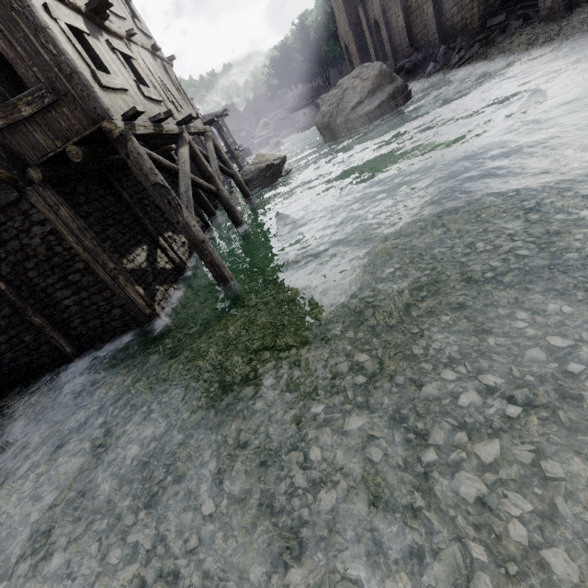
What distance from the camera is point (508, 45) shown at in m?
15.2

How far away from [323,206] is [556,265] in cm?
832

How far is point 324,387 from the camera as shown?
432 cm

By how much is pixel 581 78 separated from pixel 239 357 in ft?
42.5

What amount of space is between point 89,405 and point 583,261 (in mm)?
9398

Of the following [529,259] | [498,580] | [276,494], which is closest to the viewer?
[498,580]

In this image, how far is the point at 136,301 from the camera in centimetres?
766

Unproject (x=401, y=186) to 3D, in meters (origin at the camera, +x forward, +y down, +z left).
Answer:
(9.55, -3.48, -3.48)

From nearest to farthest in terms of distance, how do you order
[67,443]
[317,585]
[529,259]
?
1. [317,585]
2. [529,259]
3. [67,443]

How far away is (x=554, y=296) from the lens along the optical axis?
389cm

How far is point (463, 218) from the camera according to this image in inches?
252

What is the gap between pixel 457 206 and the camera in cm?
693

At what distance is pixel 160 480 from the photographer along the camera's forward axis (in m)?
4.15

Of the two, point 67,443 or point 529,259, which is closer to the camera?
point 529,259

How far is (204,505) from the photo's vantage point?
358 centimetres

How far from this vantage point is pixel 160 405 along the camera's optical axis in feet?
18.2

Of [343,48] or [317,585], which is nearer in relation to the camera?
[317,585]

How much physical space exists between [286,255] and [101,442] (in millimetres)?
5824

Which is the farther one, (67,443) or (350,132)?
(350,132)

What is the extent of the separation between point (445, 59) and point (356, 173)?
48.0 feet

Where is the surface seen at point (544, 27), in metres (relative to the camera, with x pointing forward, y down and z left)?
(13.80, -12.53, -11.76)

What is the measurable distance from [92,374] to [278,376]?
5473mm

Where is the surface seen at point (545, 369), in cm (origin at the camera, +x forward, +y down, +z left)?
(320, 83, -274)
